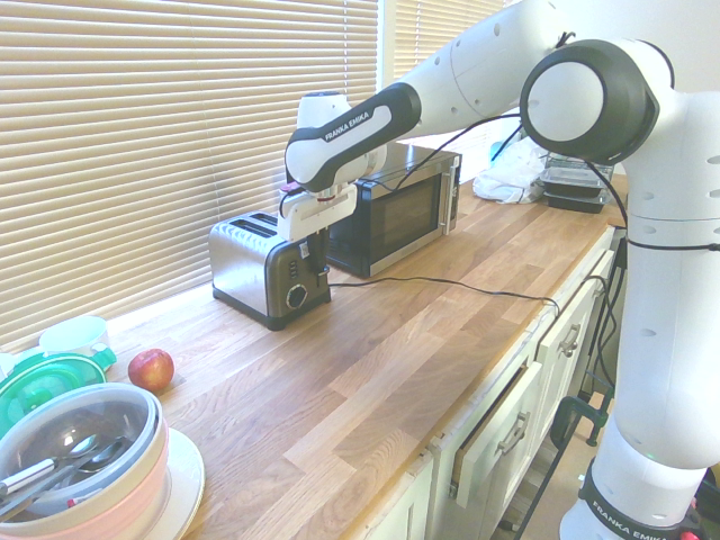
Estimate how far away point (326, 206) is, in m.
0.89
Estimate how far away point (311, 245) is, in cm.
92.3
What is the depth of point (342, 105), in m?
0.76
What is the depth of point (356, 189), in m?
0.93
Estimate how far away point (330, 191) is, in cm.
83.5
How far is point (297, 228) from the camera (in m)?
0.83
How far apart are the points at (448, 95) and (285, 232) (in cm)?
39.5
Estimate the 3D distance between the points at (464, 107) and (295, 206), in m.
0.36
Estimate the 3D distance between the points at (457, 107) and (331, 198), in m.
0.36
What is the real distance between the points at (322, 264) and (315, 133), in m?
0.35
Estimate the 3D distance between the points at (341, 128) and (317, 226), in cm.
28.5
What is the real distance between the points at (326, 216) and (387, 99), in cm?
35.3
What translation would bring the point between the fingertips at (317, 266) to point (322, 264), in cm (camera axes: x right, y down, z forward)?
1.0, -0.2, -0.8
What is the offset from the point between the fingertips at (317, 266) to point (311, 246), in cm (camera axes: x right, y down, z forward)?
-1.0, -3.9, -3.7
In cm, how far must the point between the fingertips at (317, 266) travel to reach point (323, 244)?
5.6
